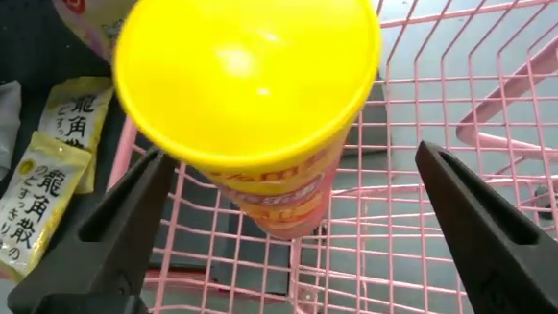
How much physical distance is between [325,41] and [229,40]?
25mm

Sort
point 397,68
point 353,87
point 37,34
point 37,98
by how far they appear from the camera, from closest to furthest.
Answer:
point 353,87 < point 37,34 < point 37,98 < point 397,68

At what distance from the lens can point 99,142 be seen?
477 mm

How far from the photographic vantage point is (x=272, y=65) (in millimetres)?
82

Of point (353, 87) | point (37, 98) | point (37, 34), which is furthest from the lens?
point (37, 98)

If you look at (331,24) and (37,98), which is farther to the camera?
(37,98)

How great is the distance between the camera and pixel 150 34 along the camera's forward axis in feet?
0.282

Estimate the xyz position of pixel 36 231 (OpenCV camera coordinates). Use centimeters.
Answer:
(-33.4, 10.3, 42.3)

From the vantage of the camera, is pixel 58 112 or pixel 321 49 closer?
pixel 321 49

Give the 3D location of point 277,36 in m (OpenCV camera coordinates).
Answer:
(0.000, -0.032, 0.083)

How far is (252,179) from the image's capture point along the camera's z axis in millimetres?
90

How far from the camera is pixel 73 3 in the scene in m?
0.316

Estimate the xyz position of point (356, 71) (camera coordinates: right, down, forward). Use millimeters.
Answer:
(20, -21, 80)

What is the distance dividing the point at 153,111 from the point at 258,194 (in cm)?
4.5

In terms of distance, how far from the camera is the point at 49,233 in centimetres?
42.6

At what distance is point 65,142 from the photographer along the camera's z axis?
0.475 meters

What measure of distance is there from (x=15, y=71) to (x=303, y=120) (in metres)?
0.637

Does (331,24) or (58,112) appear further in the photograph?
(58,112)

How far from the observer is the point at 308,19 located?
0.276ft

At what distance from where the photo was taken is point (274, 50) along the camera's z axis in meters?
0.083

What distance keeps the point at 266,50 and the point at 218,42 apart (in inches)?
0.52

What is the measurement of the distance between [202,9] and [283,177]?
0.052 m

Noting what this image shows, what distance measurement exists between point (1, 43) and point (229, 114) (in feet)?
1.853
